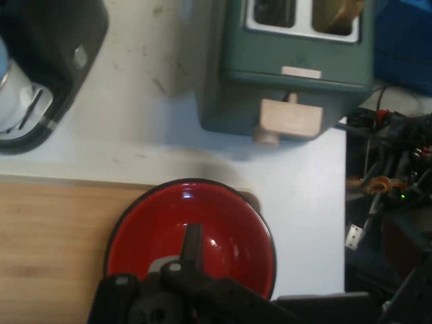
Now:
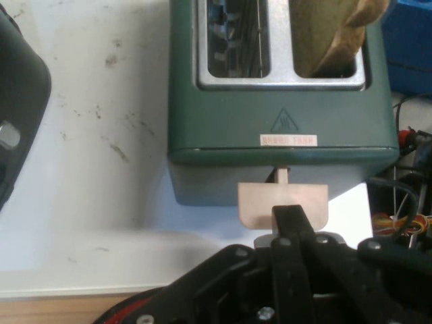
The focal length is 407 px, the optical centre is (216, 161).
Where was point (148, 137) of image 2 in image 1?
[182, 75]
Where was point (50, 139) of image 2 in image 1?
[105, 67]
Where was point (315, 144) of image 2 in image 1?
[319, 77]
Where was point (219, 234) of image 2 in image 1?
[230, 156]
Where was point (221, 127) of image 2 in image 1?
[257, 58]
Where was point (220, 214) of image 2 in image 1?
[233, 142]
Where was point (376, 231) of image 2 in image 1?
[348, 190]
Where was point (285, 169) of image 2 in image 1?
[296, 94]
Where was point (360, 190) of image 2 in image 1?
[342, 136]
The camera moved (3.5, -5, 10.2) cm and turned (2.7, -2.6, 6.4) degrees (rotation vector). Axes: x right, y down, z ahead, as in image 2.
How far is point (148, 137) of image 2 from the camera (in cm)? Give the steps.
In image 1: (182, 75)
Lens distortion: small
Without the rotation = (182, 75) rotated by (-2.7, 2.6, -6.4) degrees = (193, 98)
Disparity in x = 193 - 148 = 45 px
Pixels from centre = 193 - 216 = -23 px
Depth = (focal length * move right - pixels from centre * move ahead) / disparity = (407 * 3.5 - (-23) * 10.2) / 45 = (1424.5 - (-234.6)) / 45 = 1659.1 / 45 = 36.9 cm
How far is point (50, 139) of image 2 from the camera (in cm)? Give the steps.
In image 1: (105, 67)
Lens distortion: small
Without the rotation = (105, 67) rotated by (-2.7, 2.6, -6.4) degrees = (117, 100)
Disparity in x = 117 - 50 = 67 px
Pixels from centre = 117 - 216 = -99 px
Depth = (focal length * move right - pixels from centre * move ahead) / disparity = (407 * 3.5 - (-99) * 10.2) / 67 = (1424.5 - (-1009.8)) / 67 = 2434.3 / 67 = 36.3 cm
